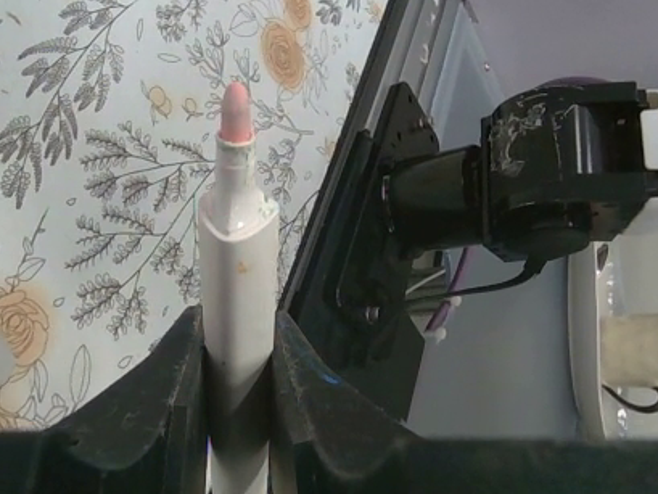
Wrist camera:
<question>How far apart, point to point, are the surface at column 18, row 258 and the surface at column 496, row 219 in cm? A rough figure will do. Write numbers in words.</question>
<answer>Twenty-five centimetres.</answer>
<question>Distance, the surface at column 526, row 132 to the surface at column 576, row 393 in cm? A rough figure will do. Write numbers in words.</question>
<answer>Fifty centimetres.</answer>
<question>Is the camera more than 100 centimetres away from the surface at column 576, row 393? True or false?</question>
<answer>False.</answer>
